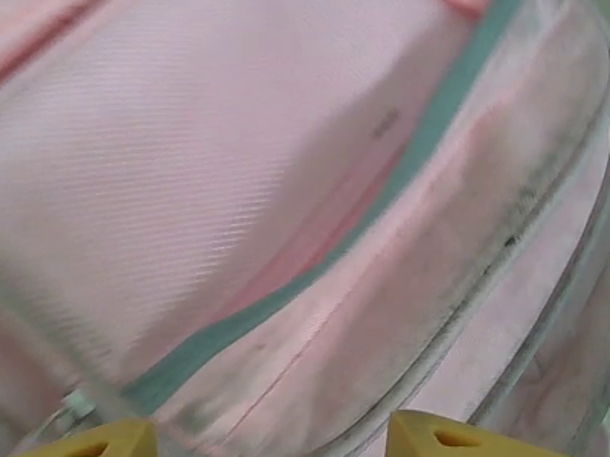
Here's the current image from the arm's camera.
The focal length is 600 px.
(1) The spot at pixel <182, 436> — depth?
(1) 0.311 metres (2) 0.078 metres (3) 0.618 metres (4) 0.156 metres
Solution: (4)
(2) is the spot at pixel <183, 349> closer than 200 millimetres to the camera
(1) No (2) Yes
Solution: (2)
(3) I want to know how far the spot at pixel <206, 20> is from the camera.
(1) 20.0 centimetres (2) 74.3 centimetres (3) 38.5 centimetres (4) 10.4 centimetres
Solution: (1)
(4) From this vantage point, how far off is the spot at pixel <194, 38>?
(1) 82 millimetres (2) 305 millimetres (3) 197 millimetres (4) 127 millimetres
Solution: (3)
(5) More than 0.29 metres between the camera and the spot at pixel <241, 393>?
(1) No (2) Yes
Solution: (1)
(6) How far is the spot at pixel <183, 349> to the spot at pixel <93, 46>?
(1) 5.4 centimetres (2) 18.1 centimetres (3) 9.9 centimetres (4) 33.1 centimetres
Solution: (3)
